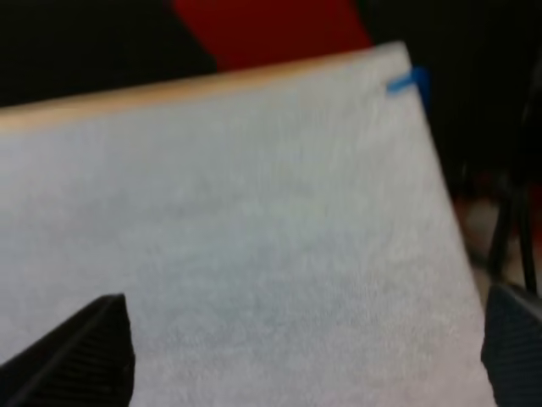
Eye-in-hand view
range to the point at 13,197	70.1 centimetres
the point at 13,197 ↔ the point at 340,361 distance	49.4 centimetres
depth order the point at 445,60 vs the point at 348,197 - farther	the point at 445,60
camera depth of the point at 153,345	53.7 centimetres
